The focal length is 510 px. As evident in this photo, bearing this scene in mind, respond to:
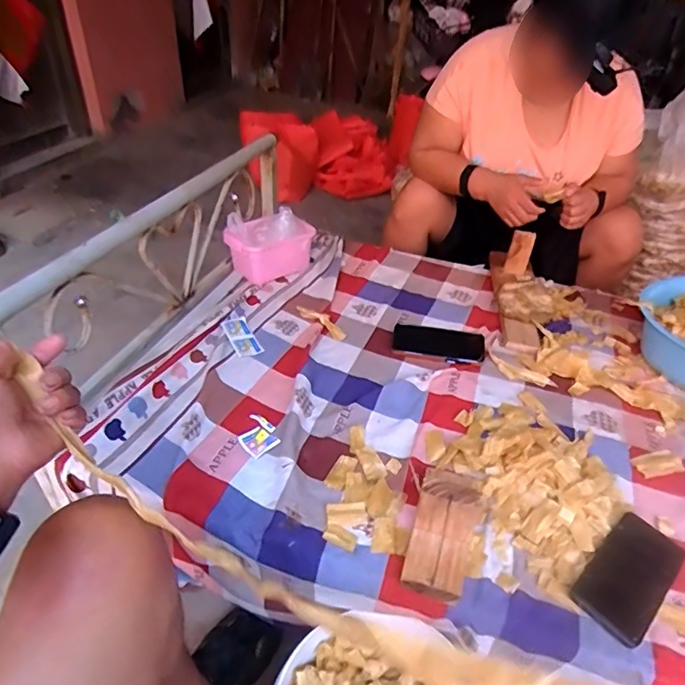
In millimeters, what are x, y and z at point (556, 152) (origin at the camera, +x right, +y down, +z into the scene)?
(473, -420, 1130)

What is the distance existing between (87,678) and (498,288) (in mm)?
879

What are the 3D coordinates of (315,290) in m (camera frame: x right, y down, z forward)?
(-0.056, -0.105, 1.036)

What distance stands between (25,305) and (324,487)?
428mm

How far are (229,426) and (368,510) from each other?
245 mm

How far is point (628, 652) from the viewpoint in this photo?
52.0cm

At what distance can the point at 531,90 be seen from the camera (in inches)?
42.80

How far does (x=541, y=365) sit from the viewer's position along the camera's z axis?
0.87m

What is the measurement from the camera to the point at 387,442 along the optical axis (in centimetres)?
73.6

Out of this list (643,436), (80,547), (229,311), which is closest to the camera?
(80,547)

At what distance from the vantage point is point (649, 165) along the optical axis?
136.1 cm

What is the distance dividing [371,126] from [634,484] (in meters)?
2.19

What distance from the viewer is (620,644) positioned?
525 millimetres

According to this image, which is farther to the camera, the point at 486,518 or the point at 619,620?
the point at 486,518

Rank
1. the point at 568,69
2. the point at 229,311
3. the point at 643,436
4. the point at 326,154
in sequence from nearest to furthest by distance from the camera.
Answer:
the point at 643,436, the point at 229,311, the point at 568,69, the point at 326,154

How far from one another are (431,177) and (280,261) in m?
0.47

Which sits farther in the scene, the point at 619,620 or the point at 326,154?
the point at 326,154

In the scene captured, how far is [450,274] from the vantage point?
111.1 cm

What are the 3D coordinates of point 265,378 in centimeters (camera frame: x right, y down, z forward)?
(-12.5, 5.8, 82.4)

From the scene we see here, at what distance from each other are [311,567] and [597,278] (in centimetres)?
100.8

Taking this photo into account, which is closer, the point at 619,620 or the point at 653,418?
the point at 619,620

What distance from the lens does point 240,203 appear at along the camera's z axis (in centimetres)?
108.6

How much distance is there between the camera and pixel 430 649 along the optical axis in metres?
0.38
